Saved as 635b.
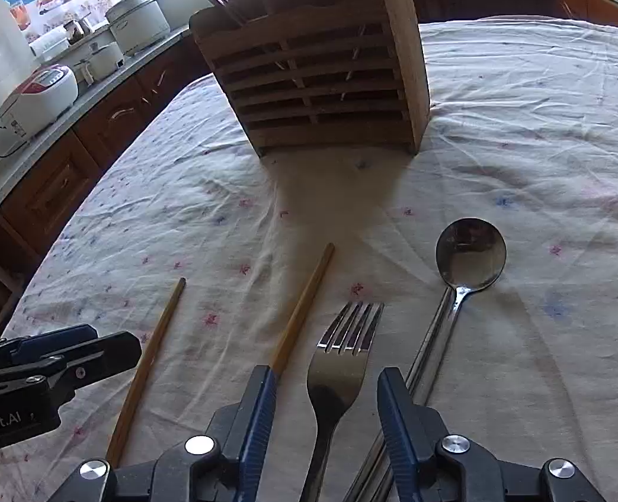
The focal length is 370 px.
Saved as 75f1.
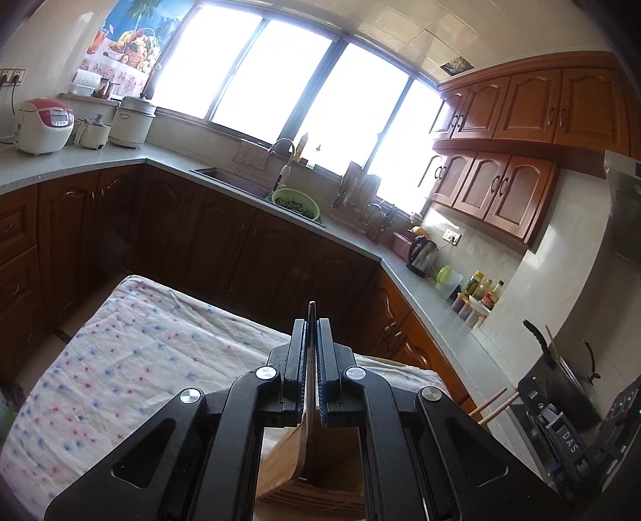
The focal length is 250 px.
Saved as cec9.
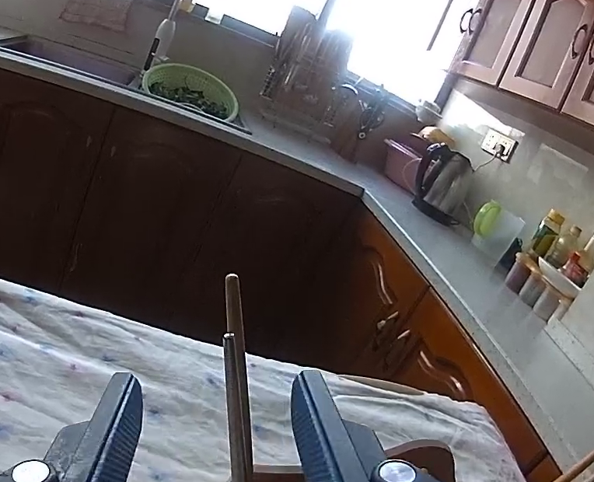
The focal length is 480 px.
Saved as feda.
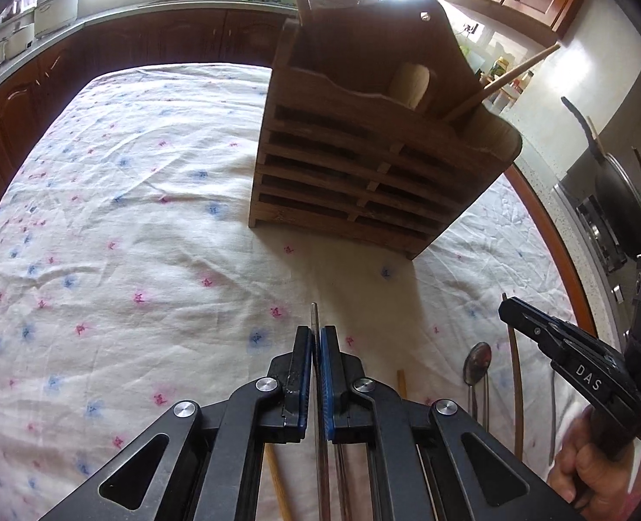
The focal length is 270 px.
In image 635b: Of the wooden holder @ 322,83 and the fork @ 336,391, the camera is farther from the wooden holder.
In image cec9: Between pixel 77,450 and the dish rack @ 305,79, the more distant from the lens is the dish rack @ 305,79.
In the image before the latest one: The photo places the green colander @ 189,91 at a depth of 146.4 cm.
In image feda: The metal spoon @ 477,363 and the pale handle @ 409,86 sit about 20.0 cm from each other.
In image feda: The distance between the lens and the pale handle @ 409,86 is 12.0 cm.
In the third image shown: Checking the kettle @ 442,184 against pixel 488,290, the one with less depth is pixel 488,290.
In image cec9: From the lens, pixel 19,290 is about 39.9 cm away.
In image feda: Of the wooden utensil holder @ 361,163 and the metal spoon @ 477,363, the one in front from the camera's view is the wooden utensil holder.
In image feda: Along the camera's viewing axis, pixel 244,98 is 28.3 cm out.
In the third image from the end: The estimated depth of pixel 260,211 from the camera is 122.5 cm.
